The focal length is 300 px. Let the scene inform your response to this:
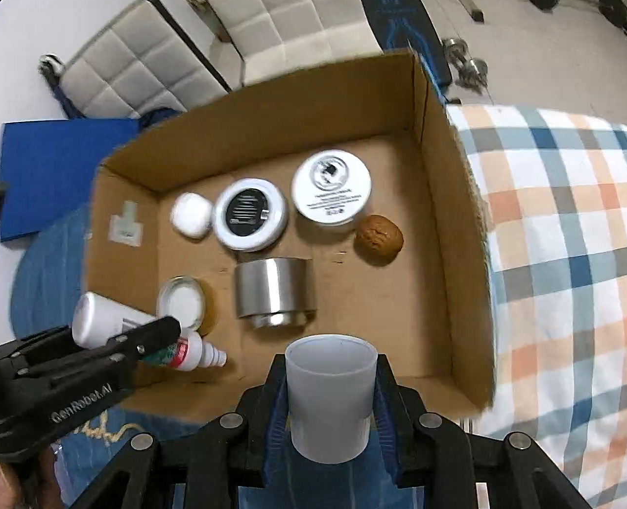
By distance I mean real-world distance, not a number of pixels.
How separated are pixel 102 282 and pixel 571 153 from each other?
501 mm

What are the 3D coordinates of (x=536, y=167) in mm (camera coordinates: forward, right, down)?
(228, 214, -92)

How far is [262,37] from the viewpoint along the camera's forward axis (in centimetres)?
70.2

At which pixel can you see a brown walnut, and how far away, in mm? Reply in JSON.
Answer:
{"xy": [379, 239], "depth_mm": 231}

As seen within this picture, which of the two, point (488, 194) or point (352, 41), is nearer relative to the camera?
point (488, 194)

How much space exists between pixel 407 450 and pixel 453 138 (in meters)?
0.165

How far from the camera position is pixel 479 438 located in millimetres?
65

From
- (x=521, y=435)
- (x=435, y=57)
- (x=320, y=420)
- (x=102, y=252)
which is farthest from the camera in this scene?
(x=435, y=57)

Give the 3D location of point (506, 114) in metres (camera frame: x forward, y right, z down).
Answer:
(0.246, 0.198, -0.154)

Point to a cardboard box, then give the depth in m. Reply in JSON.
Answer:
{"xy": [435, 159], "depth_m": 0.213}

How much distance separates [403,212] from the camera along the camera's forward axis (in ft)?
0.844

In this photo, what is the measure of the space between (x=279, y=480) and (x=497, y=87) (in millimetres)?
1396

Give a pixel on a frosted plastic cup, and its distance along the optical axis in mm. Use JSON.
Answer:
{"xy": [330, 396], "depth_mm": 90}

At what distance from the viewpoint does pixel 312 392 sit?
9.1 cm

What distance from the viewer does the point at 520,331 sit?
21.1 cm

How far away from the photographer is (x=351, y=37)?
2.230ft

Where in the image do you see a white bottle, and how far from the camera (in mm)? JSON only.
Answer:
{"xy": [102, 318], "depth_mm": 150}

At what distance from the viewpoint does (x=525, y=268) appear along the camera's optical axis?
21.8 centimetres

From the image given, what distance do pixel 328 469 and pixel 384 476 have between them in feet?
0.178

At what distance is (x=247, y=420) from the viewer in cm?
7.6

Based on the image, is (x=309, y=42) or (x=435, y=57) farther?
(x=435, y=57)
